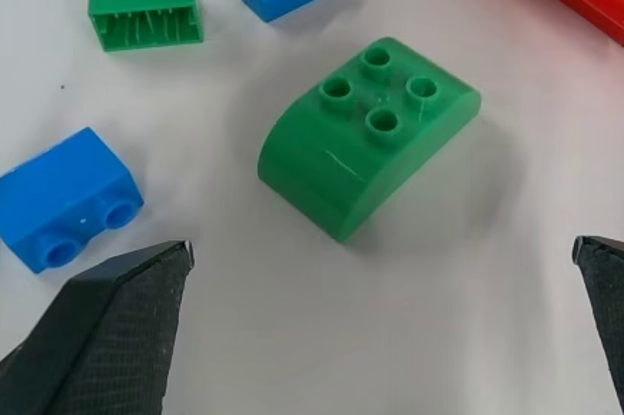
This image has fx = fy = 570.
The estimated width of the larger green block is four centimetres.
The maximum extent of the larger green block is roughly six centimetres.
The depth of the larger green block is fifteen centimetres.
